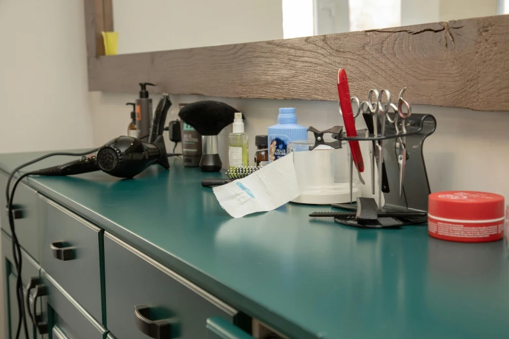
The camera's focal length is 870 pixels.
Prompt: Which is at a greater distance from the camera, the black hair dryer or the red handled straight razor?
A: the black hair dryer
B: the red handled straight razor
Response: A

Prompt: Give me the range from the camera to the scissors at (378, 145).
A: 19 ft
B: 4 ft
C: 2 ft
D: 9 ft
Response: B

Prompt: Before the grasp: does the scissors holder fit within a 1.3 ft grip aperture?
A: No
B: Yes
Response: B

